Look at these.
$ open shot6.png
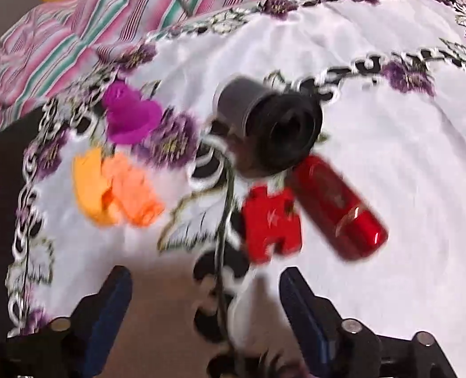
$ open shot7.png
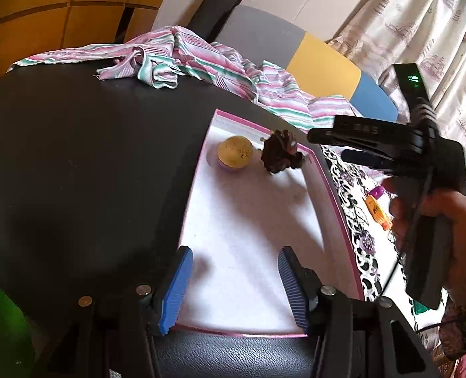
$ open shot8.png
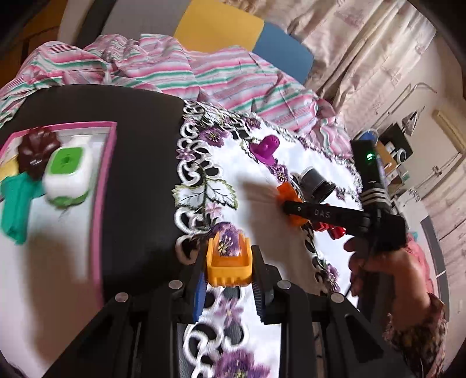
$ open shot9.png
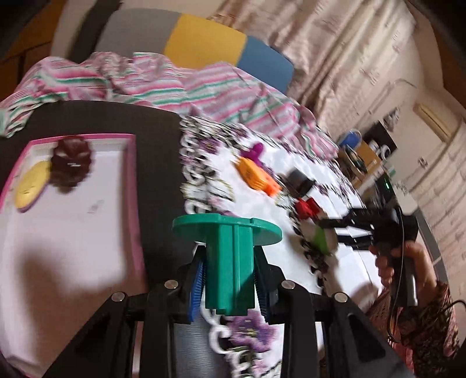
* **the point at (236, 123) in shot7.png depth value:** 32.2 centimetres.
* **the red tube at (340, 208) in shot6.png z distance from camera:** 14.5 centimetres.
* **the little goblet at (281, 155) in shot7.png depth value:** 26.6 centimetres.
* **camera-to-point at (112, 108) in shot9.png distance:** 30.0 centimetres.
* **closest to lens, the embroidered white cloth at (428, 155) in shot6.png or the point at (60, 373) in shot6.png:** The point at (60, 373) in shot6.png.
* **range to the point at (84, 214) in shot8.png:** 13.0 centimetres.
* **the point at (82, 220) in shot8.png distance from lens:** 12.6 centimetres.
